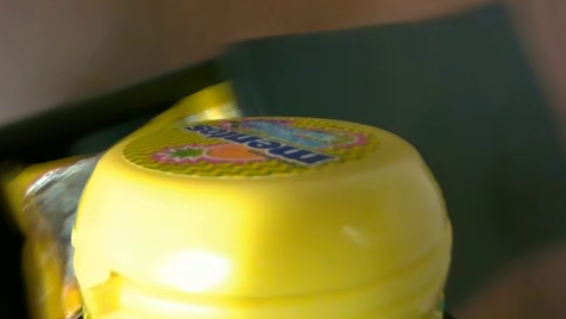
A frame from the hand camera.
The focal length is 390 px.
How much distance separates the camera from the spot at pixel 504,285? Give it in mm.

303 millimeters

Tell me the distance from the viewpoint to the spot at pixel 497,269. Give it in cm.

30.3 centimeters

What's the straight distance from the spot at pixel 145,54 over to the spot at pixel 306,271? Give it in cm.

27.1 centimeters

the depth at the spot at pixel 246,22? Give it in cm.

29.5 centimeters

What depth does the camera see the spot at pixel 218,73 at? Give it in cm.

23.1 centimeters

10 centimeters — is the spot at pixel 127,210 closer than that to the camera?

Yes

